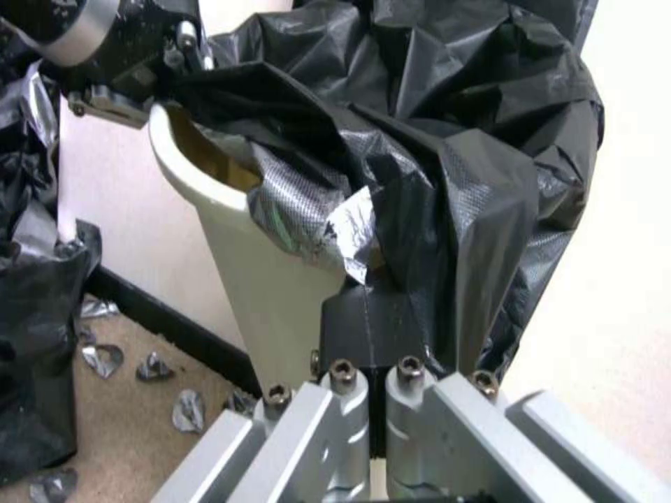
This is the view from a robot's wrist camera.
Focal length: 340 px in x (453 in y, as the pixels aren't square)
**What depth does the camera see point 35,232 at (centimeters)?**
62.1cm

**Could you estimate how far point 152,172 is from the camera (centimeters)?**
59.0cm

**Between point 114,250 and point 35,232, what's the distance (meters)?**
0.130m

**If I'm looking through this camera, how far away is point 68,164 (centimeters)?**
63.8cm

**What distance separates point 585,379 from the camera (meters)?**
0.467m

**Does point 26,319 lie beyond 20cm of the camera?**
Yes

